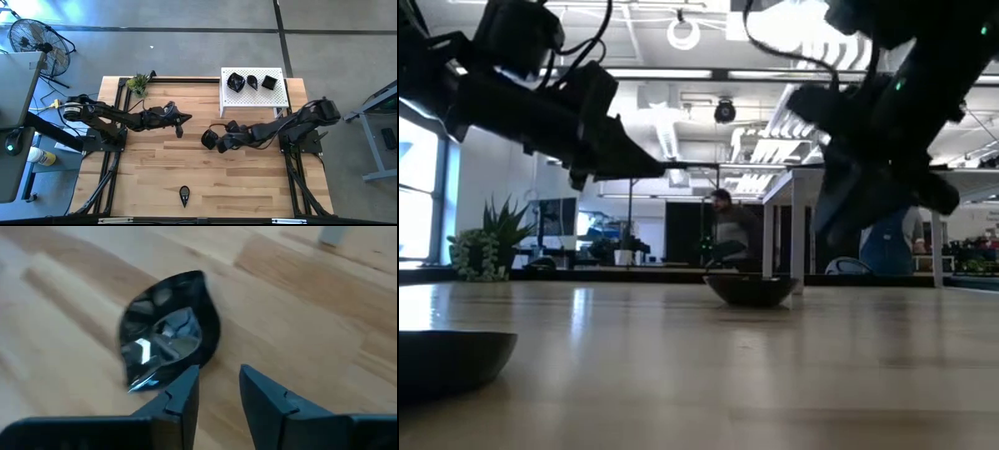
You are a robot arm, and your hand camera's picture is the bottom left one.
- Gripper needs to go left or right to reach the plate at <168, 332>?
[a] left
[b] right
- [a] left
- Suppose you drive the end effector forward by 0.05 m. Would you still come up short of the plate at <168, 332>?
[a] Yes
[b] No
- [a] Yes
